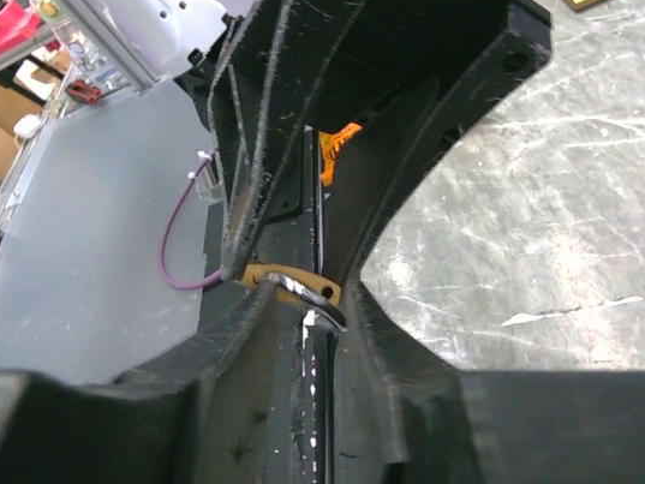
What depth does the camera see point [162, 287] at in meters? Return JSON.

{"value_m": 0.490}

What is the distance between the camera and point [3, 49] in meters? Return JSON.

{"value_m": 1.152}

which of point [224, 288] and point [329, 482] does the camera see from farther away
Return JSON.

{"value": "point [224, 288]"}

